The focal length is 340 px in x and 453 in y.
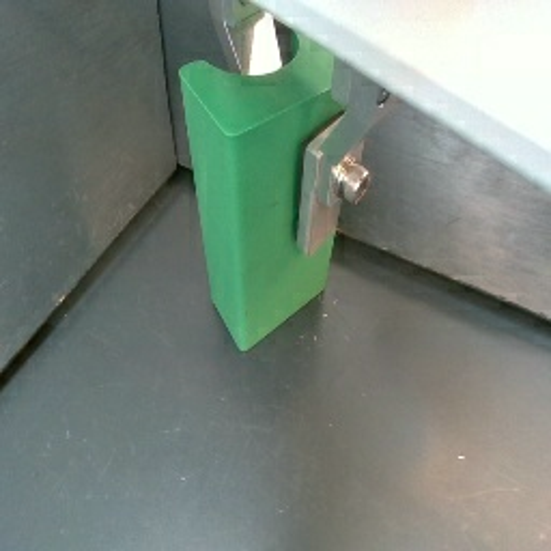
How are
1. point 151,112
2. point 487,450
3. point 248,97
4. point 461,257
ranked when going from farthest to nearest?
point 151,112, point 461,257, point 487,450, point 248,97

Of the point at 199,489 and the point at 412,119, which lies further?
the point at 412,119

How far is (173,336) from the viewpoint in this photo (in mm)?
184

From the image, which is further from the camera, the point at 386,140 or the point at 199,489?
the point at 386,140

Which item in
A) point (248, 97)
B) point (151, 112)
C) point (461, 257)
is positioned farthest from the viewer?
point (151, 112)

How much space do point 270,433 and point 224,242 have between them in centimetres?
7.0

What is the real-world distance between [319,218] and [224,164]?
0.052 metres

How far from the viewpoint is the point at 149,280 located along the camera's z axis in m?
0.204

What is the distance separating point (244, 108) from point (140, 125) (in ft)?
0.442

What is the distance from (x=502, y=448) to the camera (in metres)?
0.150

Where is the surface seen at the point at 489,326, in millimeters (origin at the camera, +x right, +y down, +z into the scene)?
(121, 20, 183)

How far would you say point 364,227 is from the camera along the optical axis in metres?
0.201

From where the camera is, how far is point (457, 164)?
0.605 feet

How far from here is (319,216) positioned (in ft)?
0.519

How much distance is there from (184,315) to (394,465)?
0.121 metres

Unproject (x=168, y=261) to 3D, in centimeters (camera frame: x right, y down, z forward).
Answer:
(-6.3, -0.8, 21.2)

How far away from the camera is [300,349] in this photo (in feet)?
0.584

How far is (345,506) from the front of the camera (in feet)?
0.459

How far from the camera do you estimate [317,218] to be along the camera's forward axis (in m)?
0.158

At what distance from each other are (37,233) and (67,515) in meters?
0.110

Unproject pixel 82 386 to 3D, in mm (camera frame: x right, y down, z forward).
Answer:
(-94, 41, 169)

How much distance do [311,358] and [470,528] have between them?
8.5cm

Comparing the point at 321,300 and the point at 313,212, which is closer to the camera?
the point at 313,212
